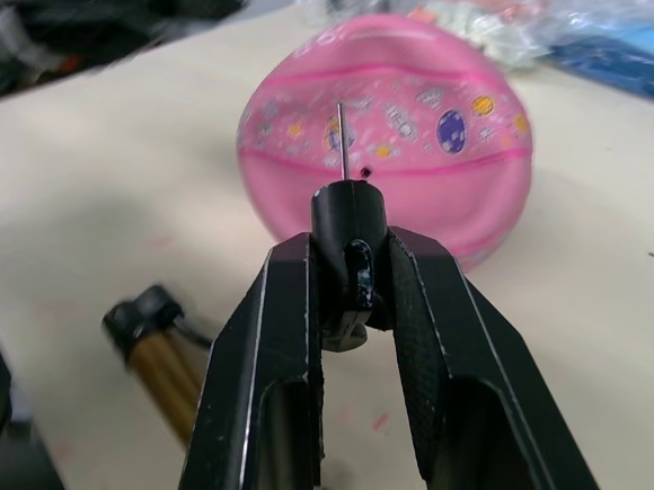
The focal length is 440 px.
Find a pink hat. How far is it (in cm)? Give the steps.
Position in the image: (439, 135)
Edges: (245, 112), (530, 159)
Span in the image = √((530 − 245)² + (159 − 112)²) = 289 px
True span ≈ 16.0 cm
Distance from the camera = focal length × true span / span in the image = 440 × 16.0 / 289 = 24.4 cm
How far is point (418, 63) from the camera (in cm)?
23.9
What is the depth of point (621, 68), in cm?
48.6
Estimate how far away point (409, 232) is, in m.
0.093
